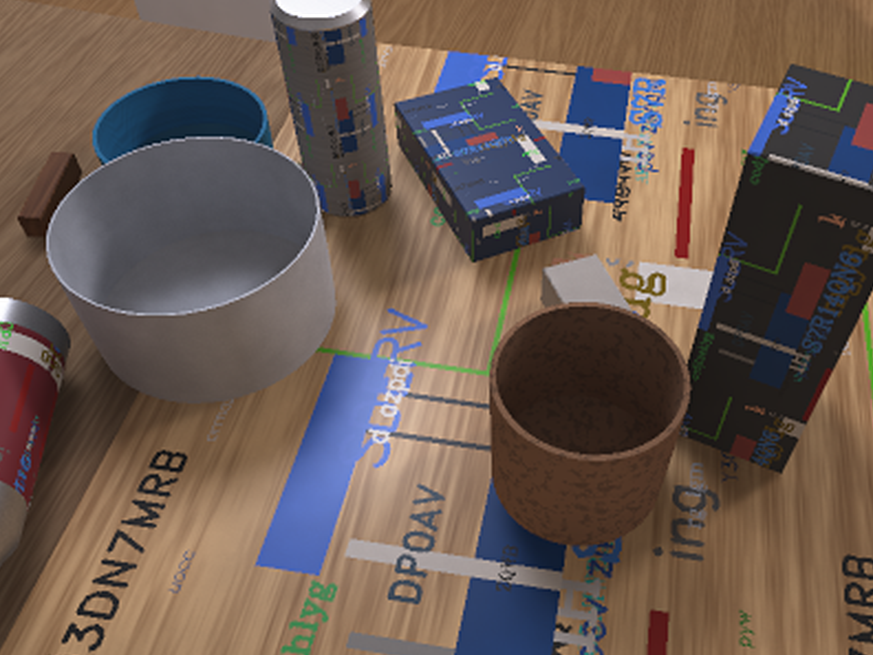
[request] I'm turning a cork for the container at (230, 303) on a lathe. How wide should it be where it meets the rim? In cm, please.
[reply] 13 cm
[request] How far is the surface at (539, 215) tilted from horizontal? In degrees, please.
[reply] 89°
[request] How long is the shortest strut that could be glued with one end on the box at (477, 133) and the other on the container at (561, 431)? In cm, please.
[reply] 11 cm
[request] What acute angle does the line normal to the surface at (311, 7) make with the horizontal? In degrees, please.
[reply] 89°
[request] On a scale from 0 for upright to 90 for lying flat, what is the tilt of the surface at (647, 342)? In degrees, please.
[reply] 1°
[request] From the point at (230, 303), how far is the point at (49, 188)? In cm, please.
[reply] 21 cm
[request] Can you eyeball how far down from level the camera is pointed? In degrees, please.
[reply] 49°
